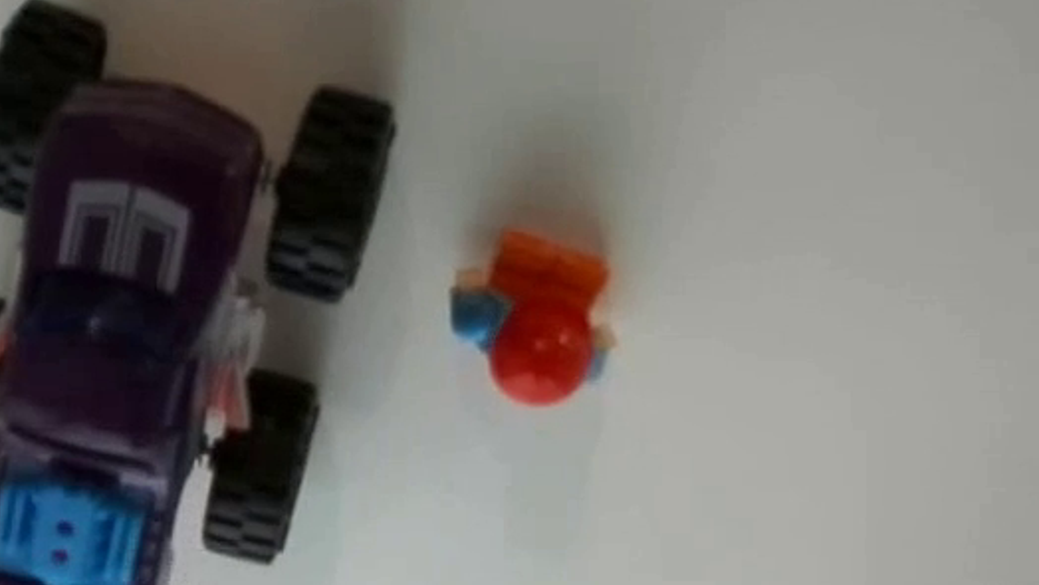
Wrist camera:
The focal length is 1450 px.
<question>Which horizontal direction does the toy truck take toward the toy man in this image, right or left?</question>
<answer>right</answer>
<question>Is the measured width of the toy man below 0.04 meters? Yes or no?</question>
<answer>Yes</answer>
